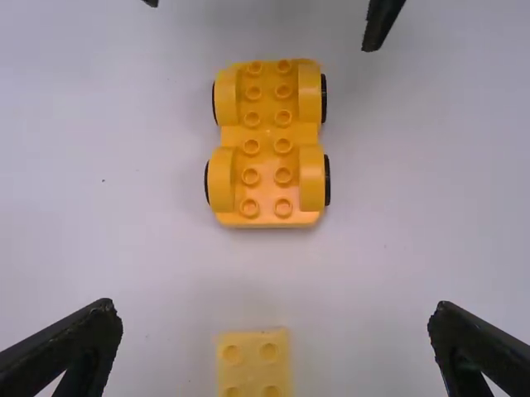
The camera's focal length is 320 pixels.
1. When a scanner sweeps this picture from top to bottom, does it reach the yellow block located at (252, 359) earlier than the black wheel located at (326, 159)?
no
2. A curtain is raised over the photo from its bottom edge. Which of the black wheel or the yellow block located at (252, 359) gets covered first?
the yellow block
